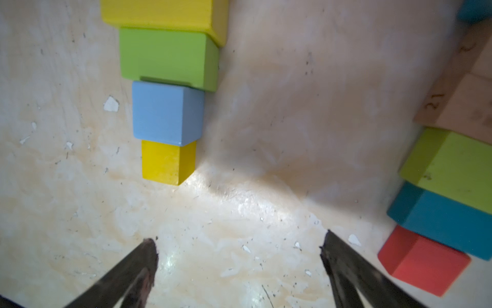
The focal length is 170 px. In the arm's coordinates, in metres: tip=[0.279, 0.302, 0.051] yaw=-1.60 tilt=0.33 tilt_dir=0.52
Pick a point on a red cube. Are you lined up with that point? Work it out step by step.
Red cube: pixel (416, 259)
Going straight down, the gripper lands at: (249, 212)
Offset right in the image: about 0.101 m
Offset up in the image: about -0.010 m
Image right, in the arm's axes = (cos(yaw), sin(yaw)) = (cos(-1.60), sin(-1.60)) = (-0.029, -1.000)
Image up, in the arm's axes = (-sin(yaw), cos(yaw)) = (1.000, -0.029)
Move = offset right * image right + offset up * image up = 0.101 * (-0.029, -1.000) + (-0.010) * (1.000, -0.029) = (-0.013, -0.101) m
Goal = tip + move = (0.279, 0.302) + (-0.013, -0.101) = (0.266, 0.201) m
Length of the move = sqrt((-0.013)^2 + (-0.101)^2) = 0.102 m
Lined up (within 0.02 m)? 0.102 >= 0.02, so no
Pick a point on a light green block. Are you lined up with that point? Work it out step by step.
Light green block: pixel (161, 56)
Going straight down, the gripper lands at: (249, 212)
Offset right in the image: about -0.045 m
Offset up in the image: about 0.095 m
Image right, in the arm's axes = (cos(yaw), sin(yaw)) = (cos(-1.60), sin(-1.60)) = (-0.029, -1.000)
Image up, in the arm's axes = (-sin(yaw), cos(yaw)) = (1.000, -0.029)
Move = offset right * image right + offset up * image up = -0.045 * (-0.029, -1.000) + 0.095 * (1.000, -0.029) = (0.096, 0.042) m
Goal = tip + move = (0.279, 0.302) + (0.096, 0.042) = (0.375, 0.344) m
Length of the move = sqrt(0.096^2 + 0.042^2) = 0.105 m
Lined up (within 0.02 m)? 0.105 >= 0.02, so no
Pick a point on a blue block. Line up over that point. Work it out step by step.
Blue block: pixel (168, 107)
Going straight down, the gripper lands at: (249, 212)
Offset right in the image: about -0.041 m
Offset up in the image: about 0.070 m
Image right, in the arm's axes = (cos(yaw), sin(yaw)) = (cos(-1.60), sin(-1.60)) = (-0.029, -1.000)
Image up, in the arm's axes = (-sin(yaw), cos(yaw)) = (1.000, -0.029)
Move = offset right * image right + offset up * image up = -0.041 * (-0.029, -1.000) + 0.070 * (1.000, -0.029) = (0.071, 0.039) m
Goal = tip + move = (0.279, 0.302) + (0.071, 0.039) = (0.350, 0.341) m
Length of the move = sqrt(0.071^2 + 0.039^2) = 0.081 m
Lined up before the move (within 0.02 m)? 0.081 >= 0.02, so no
